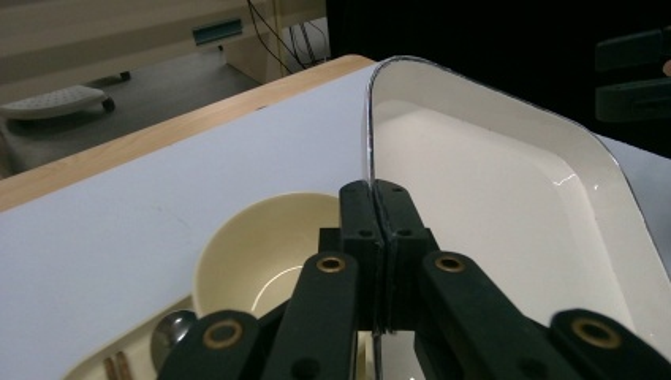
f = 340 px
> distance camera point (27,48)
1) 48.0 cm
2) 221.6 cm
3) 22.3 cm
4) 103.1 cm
4
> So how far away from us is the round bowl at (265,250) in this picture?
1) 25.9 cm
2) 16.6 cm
1
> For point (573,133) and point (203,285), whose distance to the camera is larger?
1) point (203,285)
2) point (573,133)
2
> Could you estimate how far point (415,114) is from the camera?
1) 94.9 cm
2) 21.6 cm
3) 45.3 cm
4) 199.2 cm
2
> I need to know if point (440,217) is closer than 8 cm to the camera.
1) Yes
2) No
2
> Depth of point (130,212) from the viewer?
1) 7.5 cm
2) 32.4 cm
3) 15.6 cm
2
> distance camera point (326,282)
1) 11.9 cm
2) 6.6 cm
2
